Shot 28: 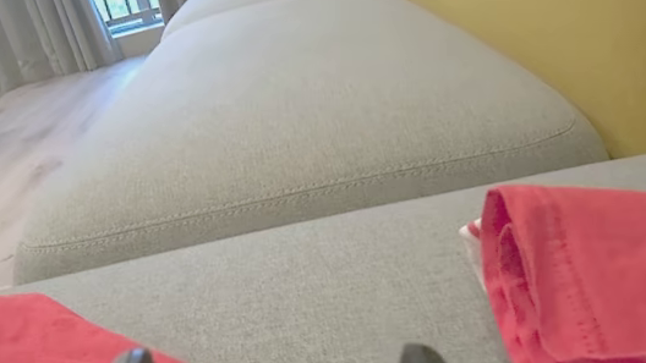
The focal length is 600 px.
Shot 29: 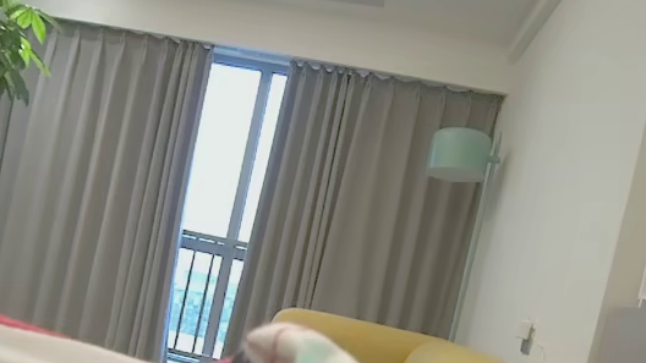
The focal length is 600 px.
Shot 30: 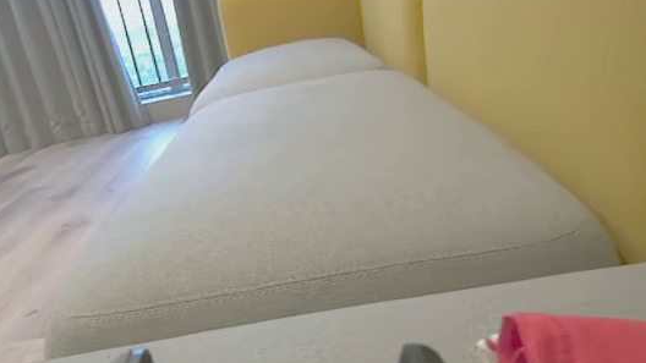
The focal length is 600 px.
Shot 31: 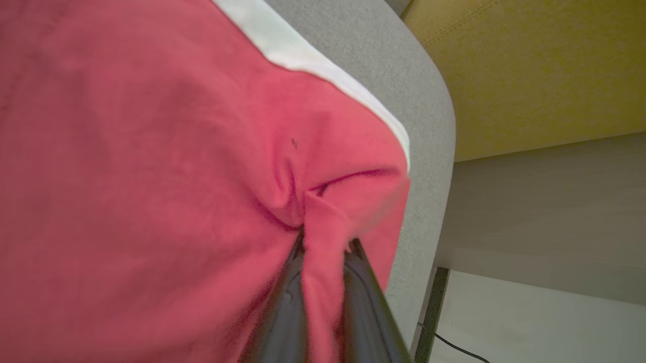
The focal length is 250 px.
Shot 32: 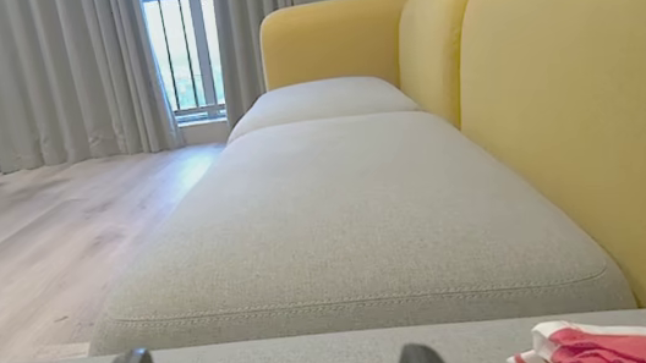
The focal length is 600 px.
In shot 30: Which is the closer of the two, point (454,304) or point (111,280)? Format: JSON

{"result": "point (454,304)"}

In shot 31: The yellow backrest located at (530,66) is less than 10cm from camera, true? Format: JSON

{"result": false}

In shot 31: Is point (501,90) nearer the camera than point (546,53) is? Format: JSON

{"result": false}

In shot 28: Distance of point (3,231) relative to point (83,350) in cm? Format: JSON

{"result_cm": 151.3}

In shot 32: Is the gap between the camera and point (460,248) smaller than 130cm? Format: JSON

{"result": true}

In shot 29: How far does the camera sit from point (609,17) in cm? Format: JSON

{"result_cm": 215.4}

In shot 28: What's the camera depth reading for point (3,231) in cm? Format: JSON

{"result_cm": 151.2}

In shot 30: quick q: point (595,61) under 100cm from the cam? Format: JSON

{"result": true}

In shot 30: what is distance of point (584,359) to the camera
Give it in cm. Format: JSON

{"result_cm": 21.5}

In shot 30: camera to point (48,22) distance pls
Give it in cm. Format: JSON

{"result_cm": 348.1}

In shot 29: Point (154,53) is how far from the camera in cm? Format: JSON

{"result_cm": 375.3}

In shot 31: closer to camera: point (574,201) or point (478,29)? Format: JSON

{"result": "point (478,29)"}

